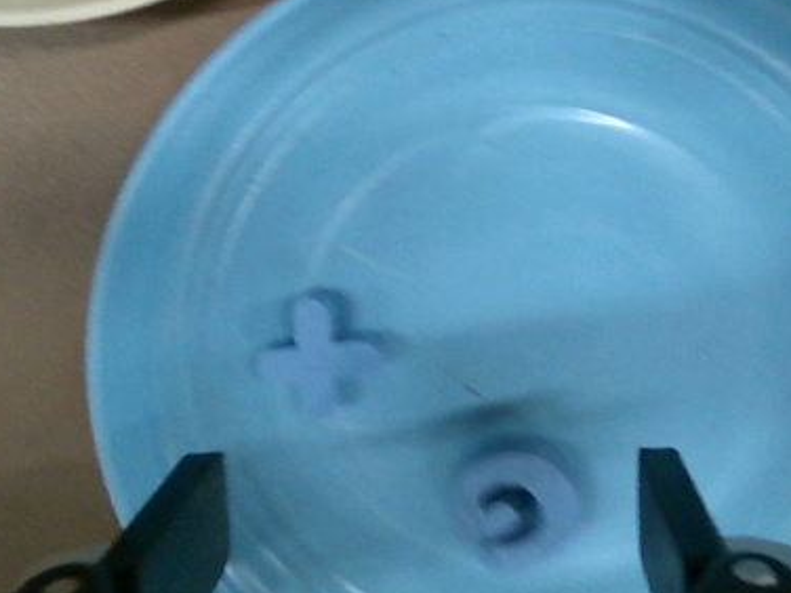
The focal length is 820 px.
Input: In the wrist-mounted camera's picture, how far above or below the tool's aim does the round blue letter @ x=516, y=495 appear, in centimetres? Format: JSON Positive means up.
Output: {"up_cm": -2.3}
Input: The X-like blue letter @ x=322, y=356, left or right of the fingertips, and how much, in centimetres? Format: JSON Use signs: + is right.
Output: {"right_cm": -2.8}
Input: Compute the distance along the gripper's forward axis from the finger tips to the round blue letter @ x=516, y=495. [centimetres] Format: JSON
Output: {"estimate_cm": 3.5}
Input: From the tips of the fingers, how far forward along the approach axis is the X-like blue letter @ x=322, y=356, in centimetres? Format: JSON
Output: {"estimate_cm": 3.5}
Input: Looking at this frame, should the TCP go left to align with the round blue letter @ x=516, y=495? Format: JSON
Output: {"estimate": false}
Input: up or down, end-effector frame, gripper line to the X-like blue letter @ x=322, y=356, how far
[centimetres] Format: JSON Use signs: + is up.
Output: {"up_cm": 1.3}
